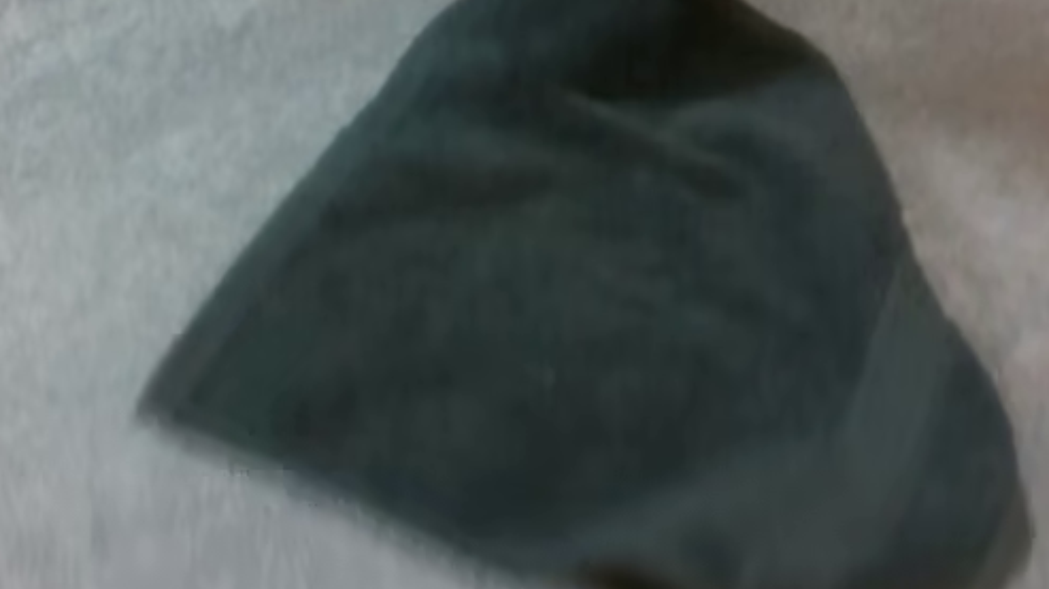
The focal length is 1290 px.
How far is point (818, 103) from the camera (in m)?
0.468
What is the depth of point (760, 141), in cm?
45.7
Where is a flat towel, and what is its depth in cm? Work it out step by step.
Pixel: (601, 343)
Edges: (326, 153), (1014, 455)
Apparent size = sqrt((1014 - 326)^2 + (455 - 153)^2) = 751 px
True size: about 23.2 cm
Distance from the camera = focal length * true size / apparent size = 1290 * 23.2 / 751 = 39.9 cm
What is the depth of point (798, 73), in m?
0.477
